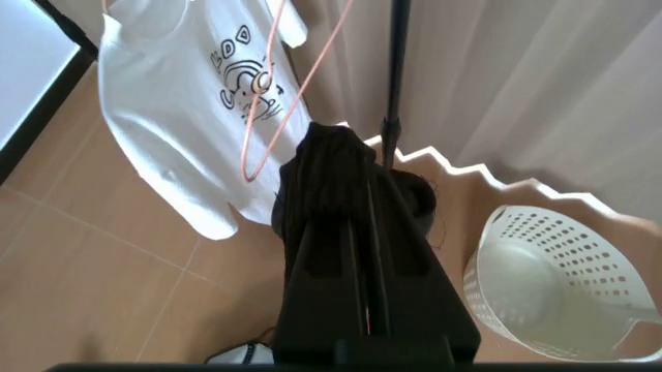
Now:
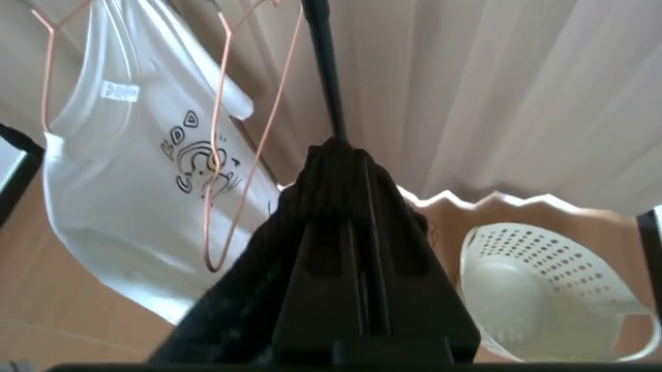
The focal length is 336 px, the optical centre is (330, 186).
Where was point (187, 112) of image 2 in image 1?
[241, 26]
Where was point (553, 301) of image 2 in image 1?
[565, 294]
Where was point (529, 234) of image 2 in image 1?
[558, 223]
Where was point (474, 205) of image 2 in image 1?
[506, 186]
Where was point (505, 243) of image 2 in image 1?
[530, 228]
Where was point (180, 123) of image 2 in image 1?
[232, 36]
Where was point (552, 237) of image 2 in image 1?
[583, 231]
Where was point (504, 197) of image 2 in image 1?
[539, 186]
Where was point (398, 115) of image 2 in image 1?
[454, 73]
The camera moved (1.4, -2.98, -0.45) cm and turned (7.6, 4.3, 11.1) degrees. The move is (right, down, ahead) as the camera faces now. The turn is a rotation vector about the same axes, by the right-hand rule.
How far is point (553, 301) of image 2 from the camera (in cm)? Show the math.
Match in image 1: (565, 294)
Lens distortion: small
Without the rotation = (565, 294) rotated by (-7.6, -4.3, -11.1) degrees = (558, 293)
Shift in y = 293 - 301 = -8 px, too small to triangulate
Depth by eye ≈ 110.2 cm
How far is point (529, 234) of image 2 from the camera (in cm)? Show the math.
Match in image 1: (558, 223)
Lens distortion: small
Without the rotation = (558, 223) rotated by (-7.6, -4.3, -11.1) degrees = (533, 225)
Shift in y = 225 - 234 = -9 px, too small to triangulate
Depth by eye ≈ 99.6 cm
